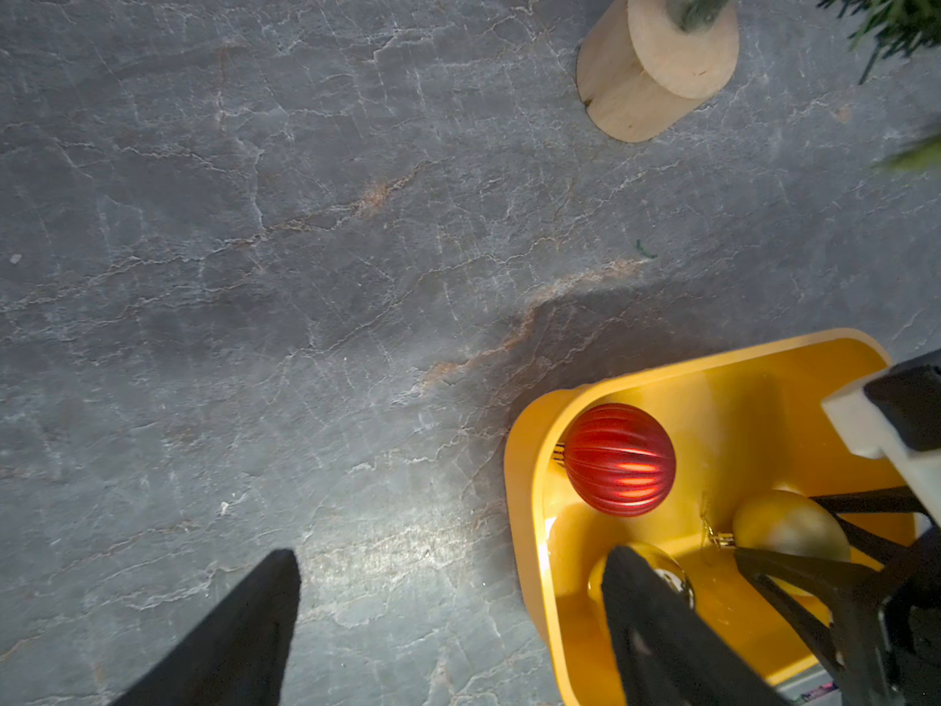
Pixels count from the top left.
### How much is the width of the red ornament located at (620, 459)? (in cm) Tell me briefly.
Just about 5.4 cm.

